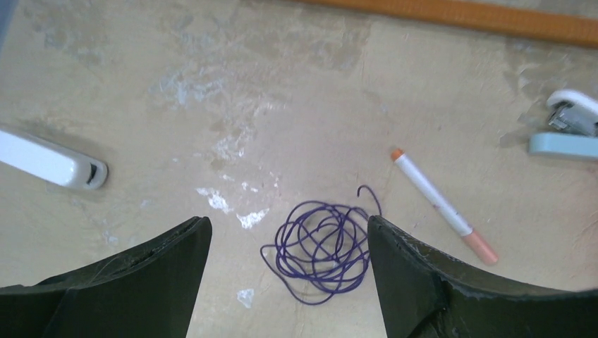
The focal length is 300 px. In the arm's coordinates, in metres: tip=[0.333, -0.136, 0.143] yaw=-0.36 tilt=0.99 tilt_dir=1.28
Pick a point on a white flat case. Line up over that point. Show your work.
White flat case: at (49, 158)
Spot straight below the gripper: (307, 221)
Offset right in the picture: about -0.230 m
Offset up in the picture: about 0.054 m
Picture right, in the arm's axes = (cos(yaw), sin(yaw)) = (cos(-0.36), sin(-0.36)) = (0.936, -0.352)
Picture up, in the arm's axes = (-sin(yaw), cos(yaw)) = (0.352, 0.936)
Move = offset right * picture right + offset up * picture up = -0.230 * (0.936, -0.352) + 0.054 * (0.352, 0.936) = (-0.196, 0.132) m
Target = tip + move = (0.333, -0.136) + (-0.196, 0.132) = (0.137, -0.004) m
Distance to move = sqrt((-0.196)^2 + 0.132^2) = 0.236 m
Already lined up (within 0.02 m)? 0.236 >= 0.02, so no
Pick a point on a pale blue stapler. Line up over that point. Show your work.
Pale blue stapler: at (567, 131)
Spot straight below the gripper: (307, 221)
Offset right in the picture: about 0.221 m
Offset up in the picture: about 0.077 m
Picture right, in the arm's axes = (cos(yaw), sin(yaw)) = (cos(-0.36), sin(-0.36)) = (0.936, -0.352)
Picture up, in the arm's axes = (-sin(yaw), cos(yaw)) = (0.352, 0.936)
Move = offset right * picture right + offset up * picture up = 0.221 * (0.936, -0.352) + 0.077 * (0.352, 0.936) = (0.234, -0.006) m
Target = tip + move = (0.333, -0.136) + (0.234, -0.006) = (0.567, -0.142) m
Distance to move = sqrt(0.234^2 + (-0.006)^2) = 0.234 m
Already lined up (within 0.02 m)? 0.234 >= 0.02, so no
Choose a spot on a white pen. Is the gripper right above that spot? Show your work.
White pen: at (441, 204)
Spot straight below the gripper: (307, 221)
Offset right in the picture: about 0.115 m
Offset up in the picture: about 0.015 m
Picture right, in the arm's axes = (cos(yaw), sin(yaw)) = (cos(-0.36), sin(-0.36)) = (0.936, -0.352)
Picture up, in the arm's axes = (-sin(yaw), cos(yaw)) = (0.352, 0.936)
Move = offset right * picture right + offset up * picture up = 0.115 * (0.936, -0.352) + 0.015 * (0.352, 0.936) = (0.113, -0.026) m
Target = tip + move = (0.333, -0.136) + (0.113, -0.026) = (0.446, -0.162) m
Distance to move = sqrt(0.113^2 + (-0.026)^2) = 0.116 m
Lined up (within 0.02 m)? 0.116 >= 0.02, so no
